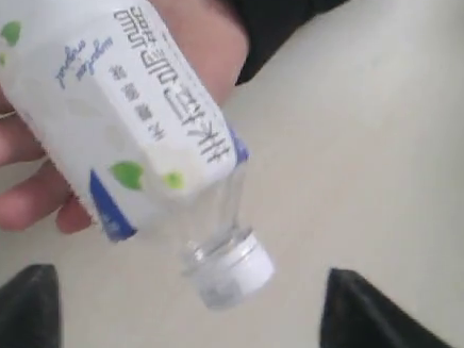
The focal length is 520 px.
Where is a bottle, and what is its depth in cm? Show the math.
Pixel: (121, 93)
Opposite edges: (43, 144), (180, 51)
Size in the image = √((180 − 43)² + (144 − 51)²) = 166 px
Physical size ≈ 4.3 cm
Distance from the camera = focal length × physical size ÷ size in the image = 520 × 4.3 ÷ 166 = 13.5 cm
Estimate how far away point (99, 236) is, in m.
0.295
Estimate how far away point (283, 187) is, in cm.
33.5
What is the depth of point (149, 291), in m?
0.299
